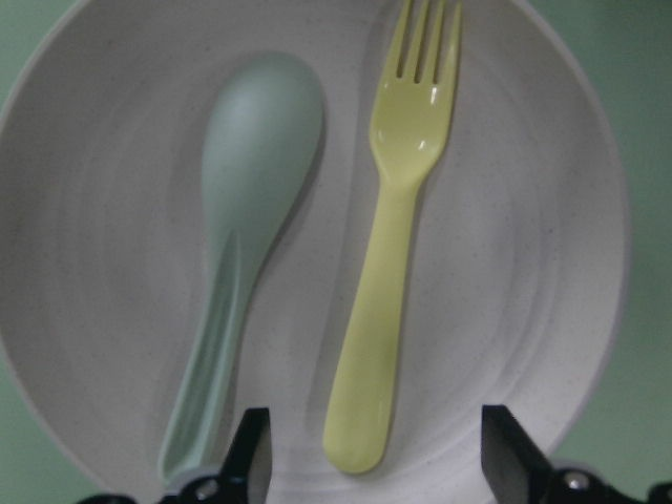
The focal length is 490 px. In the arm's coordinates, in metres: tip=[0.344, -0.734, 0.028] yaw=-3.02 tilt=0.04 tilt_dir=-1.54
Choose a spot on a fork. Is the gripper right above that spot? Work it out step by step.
Fork: pixel (410, 128)
Where the gripper would land: (372, 416)
Gap right in the picture ≈ 0.014 m
Gap up in the picture ≈ 0.099 m
Picture right, in the arm's axes = (cos(yaw), sin(yaw)) = (cos(-3.02), sin(-3.02)) = (-0.993, -0.121)
Picture up, in the arm's axes = (-sin(yaw), cos(yaw)) = (0.121, -0.993)
Move = gap right × picture right + gap up × picture up = 0.014 × (-0.993, -0.121) + 0.099 × (0.121, -0.993) = (-0.002, -0.100) m
Goal = tip + move = (0.344, -0.734) + (-0.002, -0.100) = (0.342, -0.834) m
Length of the move = √((-0.002)² + (-0.100)²) = 0.100 m
Lined up (within 0.02 m)? 0.100 ≥ 0.02, so no
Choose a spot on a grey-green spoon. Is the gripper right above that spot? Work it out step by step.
Grey-green spoon: pixel (265, 128)
Where the gripper would land: (372, 416)
Gap right in the picture ≈ -0.033 m
Gap up in the picture ≈ 0.099 m
Picture right, in the arm's axes = (cos(yaw), sin(yaw)) = (cos(-3.02), sin(-3.02)) = (-0.993, -0.121)
Picture up, in the arm's axes = (-sin(yaw), cos(yaw)) = (0.121, -0.993)
Move = gap right × picture right + gap up × picture up = -0.033 × (-0.993, -0.121) + 0.099 × (0.121, -0.993) = (0.045, -0.094) m
Goal = tip + move = (0.344, -0.734) + (0.045, -0.094) = (0.389, -0.828) m
Length of the move = √(0.045² + (-0.094)²) = 0.104 m
Lined up (within 0.02 m)? 0.104 ≥ 0.02, so no
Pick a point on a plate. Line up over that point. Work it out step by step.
Plate: pixel (517, 275)
Where the gripper would land: (372, 416)
Gap right in the picture ≈ 0.052 m
Gap up in the picture ≈ 0.048 m
Picture right, in the arm's axes = (cos(yaw), sin(yaw)) = (cos(-3.02), sin(-3.02)) = (-0.993, -0.121)
Picture up, in the arm's axes = (-sin(yaw), cos(yaw)) = (0.121, -0.993)
Move = gap right × picture right + gap up × picture up = 0.052 × (-0.993, -0.121) + 0.048 × (0.121, -0.993) = (-0.046, -0.054) m
Goal = tip + move = (0.344, -0.734) + (-0.046, -0.054) = (0.298, -0.788) m
Length of the move = √((-0.046)² + (-0.054)²) = 0.071 m
Lined up to begin with (within 0.02 m)? 0.071 ≥ 0.02, so no
